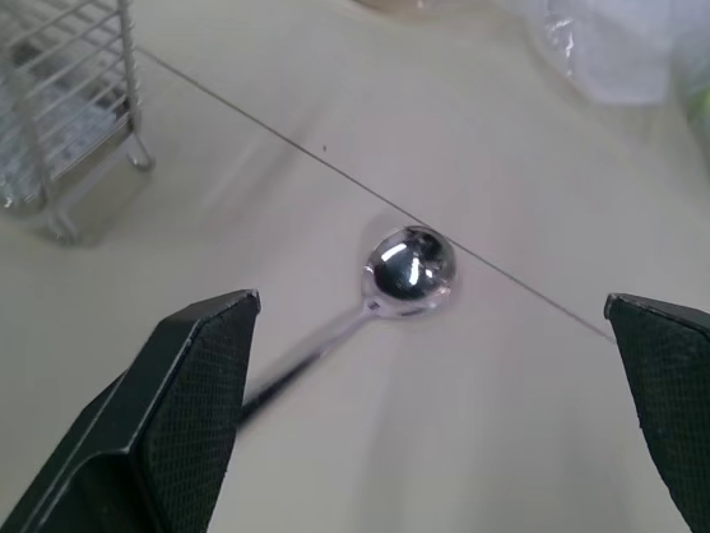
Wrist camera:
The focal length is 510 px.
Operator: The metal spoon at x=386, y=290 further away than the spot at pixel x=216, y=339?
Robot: yes
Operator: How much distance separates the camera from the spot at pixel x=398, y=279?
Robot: 25.3 cm
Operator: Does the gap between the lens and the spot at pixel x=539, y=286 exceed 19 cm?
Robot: yes
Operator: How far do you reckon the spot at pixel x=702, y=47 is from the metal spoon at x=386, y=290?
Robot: 39.1 cm
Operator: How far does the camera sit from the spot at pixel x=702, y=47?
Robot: 43.0 cm
